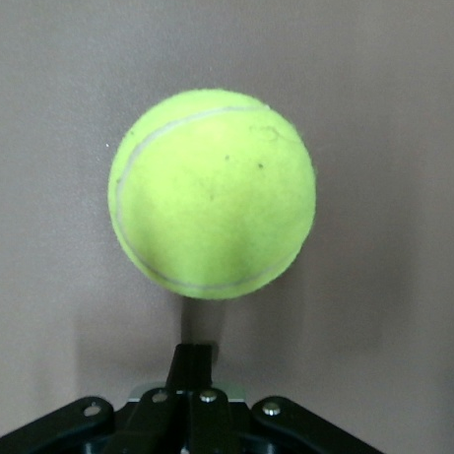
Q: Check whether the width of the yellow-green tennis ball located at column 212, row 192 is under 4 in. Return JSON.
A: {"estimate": true}
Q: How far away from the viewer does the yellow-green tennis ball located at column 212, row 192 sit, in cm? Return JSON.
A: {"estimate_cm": 10.5}
